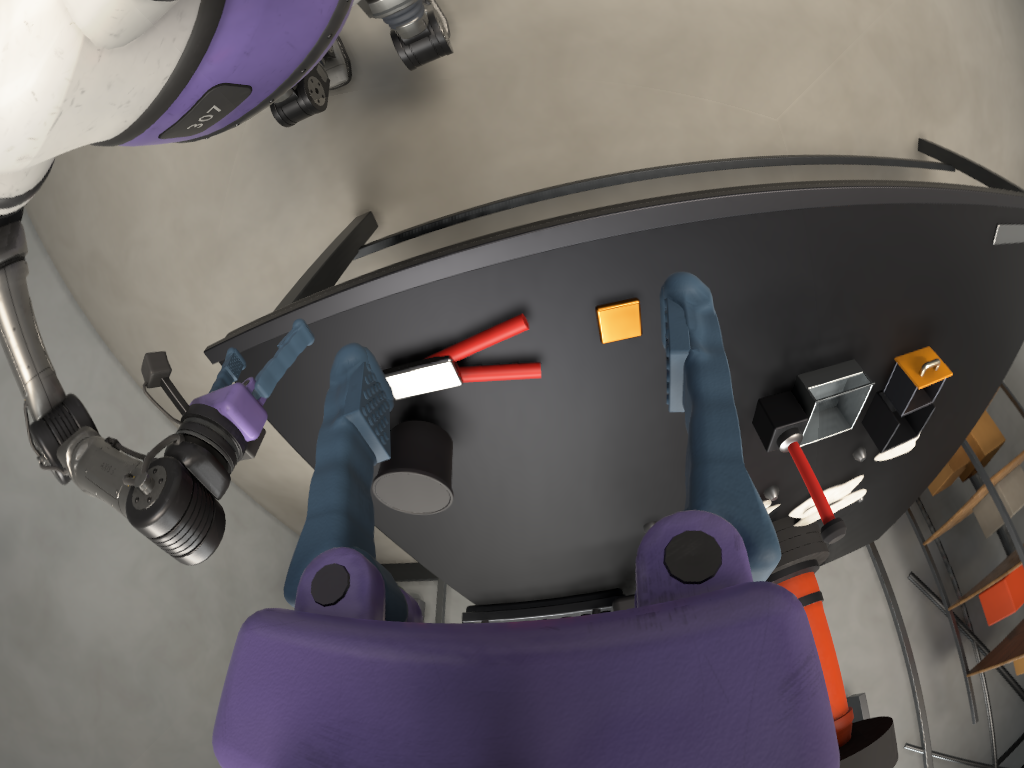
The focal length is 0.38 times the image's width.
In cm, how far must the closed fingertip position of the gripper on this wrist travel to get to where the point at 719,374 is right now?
7.2

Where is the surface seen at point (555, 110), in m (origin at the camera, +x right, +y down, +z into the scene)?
(0.139, -0.875, 1.036)

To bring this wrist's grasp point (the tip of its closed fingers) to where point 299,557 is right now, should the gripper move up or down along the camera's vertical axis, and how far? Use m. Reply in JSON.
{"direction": "down", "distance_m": 0.054}

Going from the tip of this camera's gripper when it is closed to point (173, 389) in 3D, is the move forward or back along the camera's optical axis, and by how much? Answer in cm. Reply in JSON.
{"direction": "forward", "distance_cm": 11.6}

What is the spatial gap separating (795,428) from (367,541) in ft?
2.761

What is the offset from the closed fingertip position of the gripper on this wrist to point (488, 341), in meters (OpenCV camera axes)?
(-0.036, -0.048, 0.453)

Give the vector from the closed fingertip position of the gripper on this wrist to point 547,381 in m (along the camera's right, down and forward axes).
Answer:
(0.061, 0.011, 0.545)

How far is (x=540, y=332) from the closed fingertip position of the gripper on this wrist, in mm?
481

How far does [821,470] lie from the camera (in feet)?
3.168

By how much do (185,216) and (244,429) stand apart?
1627 millimetres

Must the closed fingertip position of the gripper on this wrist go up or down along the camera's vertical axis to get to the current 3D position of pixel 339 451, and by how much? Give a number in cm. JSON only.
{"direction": "down", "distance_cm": 3.4}

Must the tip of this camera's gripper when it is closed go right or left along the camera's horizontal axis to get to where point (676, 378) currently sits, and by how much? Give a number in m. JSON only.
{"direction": "right", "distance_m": 0.042}

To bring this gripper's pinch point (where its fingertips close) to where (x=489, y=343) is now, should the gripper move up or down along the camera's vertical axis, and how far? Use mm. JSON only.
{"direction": "up", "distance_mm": 46}

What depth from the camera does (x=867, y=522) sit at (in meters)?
1.447

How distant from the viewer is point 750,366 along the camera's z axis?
0.663 meters

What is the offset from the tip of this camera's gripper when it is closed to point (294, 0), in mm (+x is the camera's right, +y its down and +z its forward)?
(-222, -373, 78)

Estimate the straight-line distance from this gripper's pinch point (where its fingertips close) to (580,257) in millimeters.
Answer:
430

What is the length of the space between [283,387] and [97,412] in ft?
7.299

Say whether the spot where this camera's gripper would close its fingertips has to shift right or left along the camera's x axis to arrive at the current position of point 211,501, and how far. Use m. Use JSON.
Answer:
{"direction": "left", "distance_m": 0.243}

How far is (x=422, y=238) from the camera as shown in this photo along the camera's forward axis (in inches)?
52.74
